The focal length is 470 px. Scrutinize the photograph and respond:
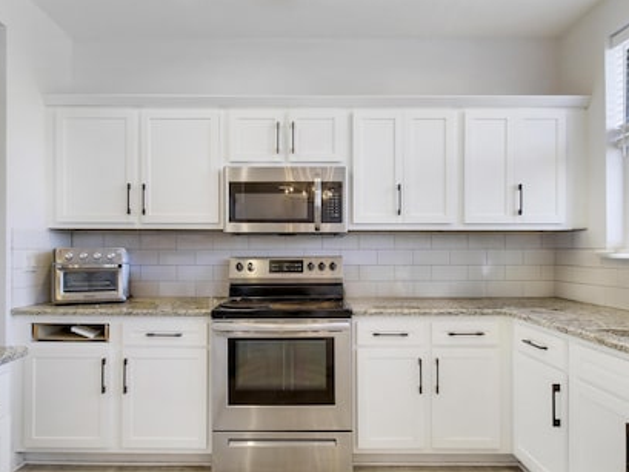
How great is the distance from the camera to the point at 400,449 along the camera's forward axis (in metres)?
2.67

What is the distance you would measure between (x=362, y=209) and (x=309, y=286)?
24.4 inches

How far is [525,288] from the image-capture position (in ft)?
11.1

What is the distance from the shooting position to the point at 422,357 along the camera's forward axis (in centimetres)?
271

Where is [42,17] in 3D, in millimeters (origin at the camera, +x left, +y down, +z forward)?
(1701, -1358, 2973)

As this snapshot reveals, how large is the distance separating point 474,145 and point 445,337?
4.05 ft

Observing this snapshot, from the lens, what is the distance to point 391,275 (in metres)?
3.34

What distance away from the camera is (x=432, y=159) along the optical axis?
308 cm

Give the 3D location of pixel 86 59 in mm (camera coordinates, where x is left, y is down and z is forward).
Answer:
(1604, -1240, 3350)

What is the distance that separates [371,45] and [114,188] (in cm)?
200

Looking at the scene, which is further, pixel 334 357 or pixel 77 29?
pixel 77 29

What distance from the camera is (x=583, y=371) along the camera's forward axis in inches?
79.3

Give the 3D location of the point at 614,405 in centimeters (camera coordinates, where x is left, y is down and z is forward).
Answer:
(-112, 64, 179)

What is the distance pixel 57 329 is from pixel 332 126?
6.81 feet

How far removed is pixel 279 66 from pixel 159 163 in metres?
1.09

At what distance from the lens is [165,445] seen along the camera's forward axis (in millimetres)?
2609

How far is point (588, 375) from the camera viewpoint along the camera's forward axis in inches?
77.8

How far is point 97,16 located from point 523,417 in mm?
3486

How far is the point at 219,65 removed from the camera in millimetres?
3357

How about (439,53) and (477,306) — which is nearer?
(477,306)

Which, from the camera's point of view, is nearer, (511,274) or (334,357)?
(334,357)
